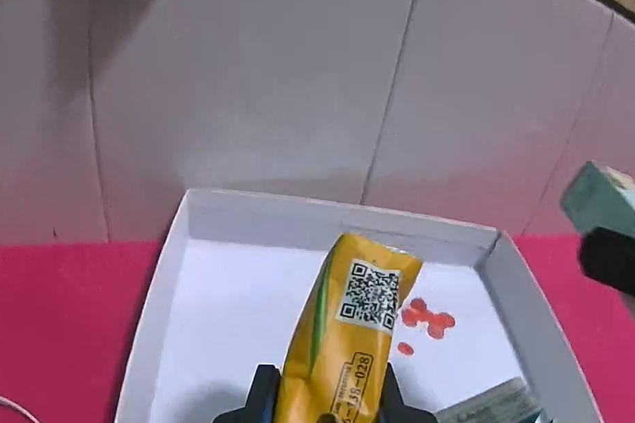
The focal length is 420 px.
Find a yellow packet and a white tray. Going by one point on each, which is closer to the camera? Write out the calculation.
Yellow packet: pixel (349, 368), depth ≈ 10.2 cm
White tray: pixel (153, 327), depth ≈ 21.3 cm
Compare the depths: 10.2 < 21.3
Closer: yellow packet
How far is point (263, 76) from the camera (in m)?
0.243
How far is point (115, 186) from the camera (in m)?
0.263
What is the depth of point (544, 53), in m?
0.276
